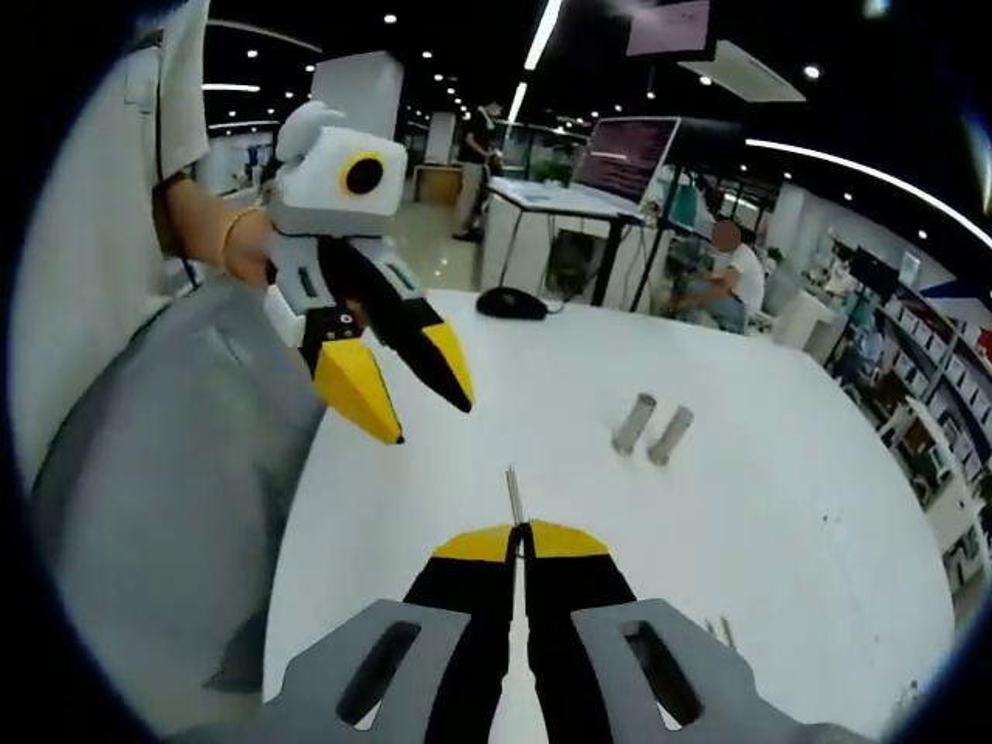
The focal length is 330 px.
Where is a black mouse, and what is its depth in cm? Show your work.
Pixel: (501, 301)
Opposite edges: (478, 301), (544, 305)
Apparent size = √((544 − 478)² + (305 − 301)²) = 66 px
Physical size ≈ 10.3 cm
Depth = focal length × physical size / apparent size = 330 × 10.3 / 66 = 51.5 cm
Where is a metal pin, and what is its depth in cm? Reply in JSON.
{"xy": [625, 437], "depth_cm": 30.1}
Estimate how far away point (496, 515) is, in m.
0.237
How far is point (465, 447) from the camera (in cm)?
28.6
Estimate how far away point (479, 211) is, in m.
3.392
